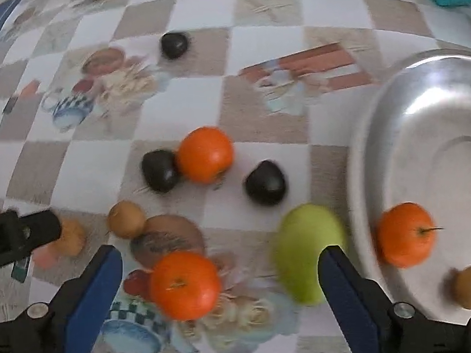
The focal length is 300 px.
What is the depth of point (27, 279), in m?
0.197
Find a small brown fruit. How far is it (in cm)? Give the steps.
Location: (126, 218)
Edges: (109, 211), (143, 228)
Apparent size = sqrt((143 - 109)^2 + (228 - 211)^2) = 38 px
True size ≈ 2.4 cm
Distance = focal length * true size / apparent size = 300 * 2.4 / 38 = 18.9 cm
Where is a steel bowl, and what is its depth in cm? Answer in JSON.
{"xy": [453, 136], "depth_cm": 17.5}
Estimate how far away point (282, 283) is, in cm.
16.5
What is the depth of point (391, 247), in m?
0.138
